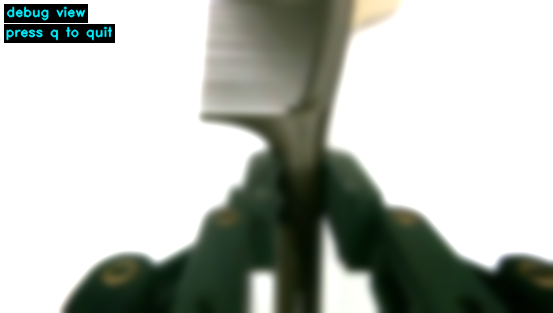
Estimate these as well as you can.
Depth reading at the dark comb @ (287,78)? approximately 3.9 inches
